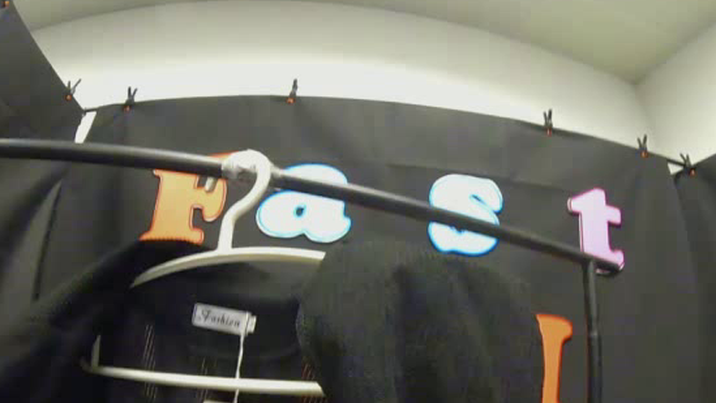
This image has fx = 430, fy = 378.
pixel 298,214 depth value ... 42 inches
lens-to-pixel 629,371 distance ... 33 inches
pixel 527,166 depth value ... 47 inches
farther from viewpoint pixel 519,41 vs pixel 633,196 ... Pixel 519,41
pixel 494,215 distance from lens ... 42 inches
